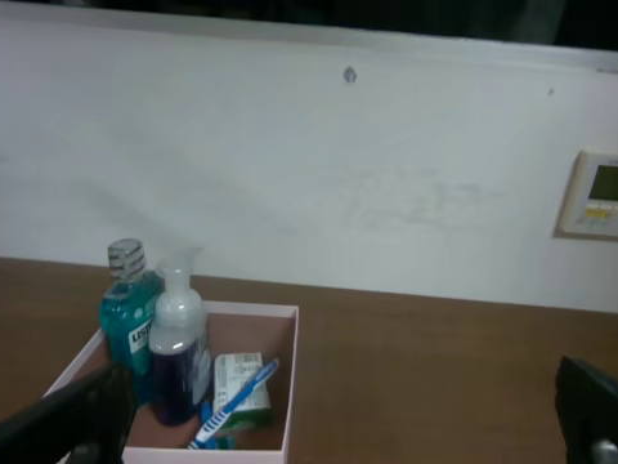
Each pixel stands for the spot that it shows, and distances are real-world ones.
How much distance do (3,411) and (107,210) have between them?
0.332 m

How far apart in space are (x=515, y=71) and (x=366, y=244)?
1.072 feet

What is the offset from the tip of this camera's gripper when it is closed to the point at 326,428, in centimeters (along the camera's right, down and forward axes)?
(1.3, 17.0, 33.9)

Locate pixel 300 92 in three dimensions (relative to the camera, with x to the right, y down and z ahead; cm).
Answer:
(-1.1, -19.6, 58.8)

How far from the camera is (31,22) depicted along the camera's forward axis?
0.588m

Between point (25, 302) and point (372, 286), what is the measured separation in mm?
516

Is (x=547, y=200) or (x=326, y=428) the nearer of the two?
(x=326, y=428)

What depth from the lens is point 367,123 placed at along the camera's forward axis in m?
0.595

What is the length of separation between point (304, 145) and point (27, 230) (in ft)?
1.593

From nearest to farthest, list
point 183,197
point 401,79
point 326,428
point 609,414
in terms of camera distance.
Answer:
point 609,414 < point 326,428 < point 401,79 < point 183,197

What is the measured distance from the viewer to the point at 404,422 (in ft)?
1.457

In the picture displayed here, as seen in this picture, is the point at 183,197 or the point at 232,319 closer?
the point at 232,319

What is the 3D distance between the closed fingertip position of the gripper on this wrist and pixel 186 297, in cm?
33.3

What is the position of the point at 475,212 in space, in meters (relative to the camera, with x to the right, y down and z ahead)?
(0.258, -0.031, 0.630)

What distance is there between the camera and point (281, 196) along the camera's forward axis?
2.136ft

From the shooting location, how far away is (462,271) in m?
0.672

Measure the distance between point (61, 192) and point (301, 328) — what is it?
440 mm

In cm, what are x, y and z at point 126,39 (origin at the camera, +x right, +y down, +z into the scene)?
(-24.8, -26.4, 58.4)

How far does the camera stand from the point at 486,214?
630 mm

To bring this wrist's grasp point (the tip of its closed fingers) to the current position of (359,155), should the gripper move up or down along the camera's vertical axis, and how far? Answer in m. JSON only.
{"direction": "up", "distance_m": 0.148}

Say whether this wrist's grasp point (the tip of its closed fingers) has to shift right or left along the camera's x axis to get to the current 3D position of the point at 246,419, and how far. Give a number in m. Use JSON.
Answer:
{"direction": "left", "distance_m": 0.067}

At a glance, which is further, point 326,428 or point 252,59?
point 252,59

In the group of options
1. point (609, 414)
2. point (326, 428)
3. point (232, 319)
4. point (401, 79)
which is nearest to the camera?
point (609, 414)

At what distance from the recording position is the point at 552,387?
50.2cm

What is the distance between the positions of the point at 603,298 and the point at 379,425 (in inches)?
19.16

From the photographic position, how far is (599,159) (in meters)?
0.563

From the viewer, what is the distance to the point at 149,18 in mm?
572
